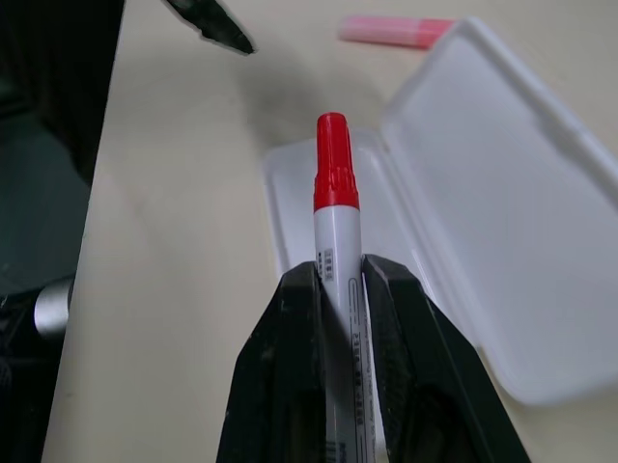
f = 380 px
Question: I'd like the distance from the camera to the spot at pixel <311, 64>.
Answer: 0.342 metres

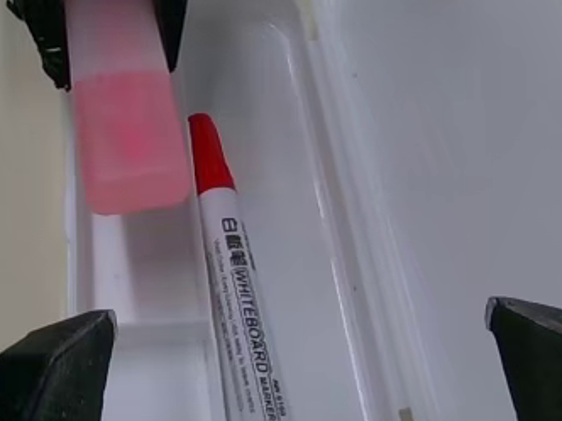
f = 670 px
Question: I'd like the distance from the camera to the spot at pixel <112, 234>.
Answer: 0.205 metres

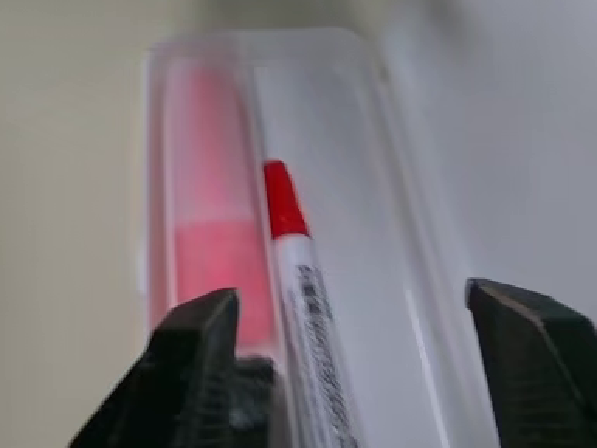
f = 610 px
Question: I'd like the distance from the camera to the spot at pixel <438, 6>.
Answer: 0.213 metres

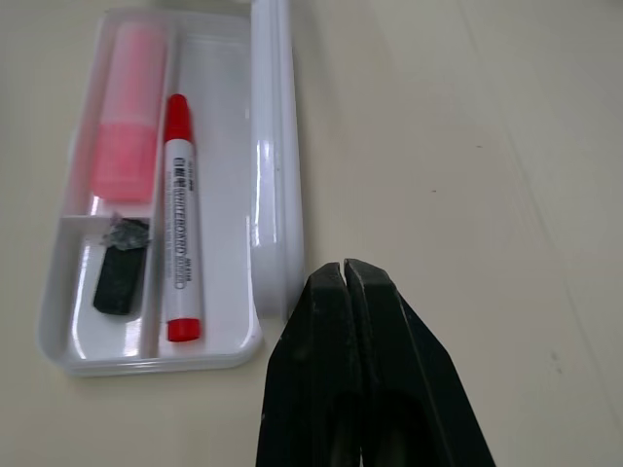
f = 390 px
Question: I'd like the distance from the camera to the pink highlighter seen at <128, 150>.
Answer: 0.179 metres

